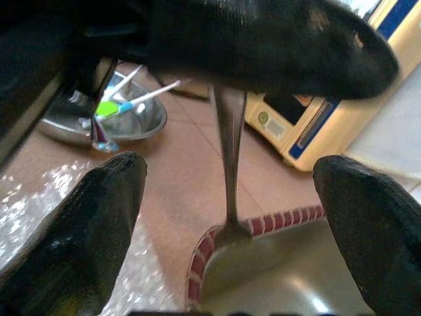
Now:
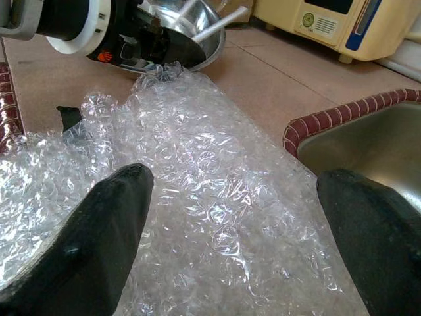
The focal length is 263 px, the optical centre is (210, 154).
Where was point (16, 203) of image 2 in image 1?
out of view
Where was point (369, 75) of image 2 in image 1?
[304, 183]
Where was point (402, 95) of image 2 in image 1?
hidden
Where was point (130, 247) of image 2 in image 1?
on the gripper
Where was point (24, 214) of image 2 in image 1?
out of view
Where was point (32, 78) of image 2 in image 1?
out of view
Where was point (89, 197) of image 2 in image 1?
on the gripper
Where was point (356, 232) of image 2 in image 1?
on the gripper
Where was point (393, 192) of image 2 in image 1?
on the gripper
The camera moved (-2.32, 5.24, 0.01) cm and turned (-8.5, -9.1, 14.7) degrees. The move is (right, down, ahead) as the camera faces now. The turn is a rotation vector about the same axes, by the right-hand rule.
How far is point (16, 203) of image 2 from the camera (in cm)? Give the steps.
Same point in image 1: out of view, so can't triangulate
Depth ≈ 10.3 cm
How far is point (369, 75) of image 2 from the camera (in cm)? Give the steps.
Same point in image 1: (304, 183)
Lens distortion: small
Without the rotation = (304, 183) rotated by (8.5, 9.1, -14.7) degrees = (354, 113)
Disparity in y = 113 - 75 = 38 px
Pixels from centre = 113 - 154 = -41 px
Depth = (focal length × move down - pixels from centre × move ahead) / disparity = (263 × 5.24 - (-41) × 0.01) / 38 = (1378.12 - (-0.41)) / 38 = 1378.53 / 38 = 36.3 cm
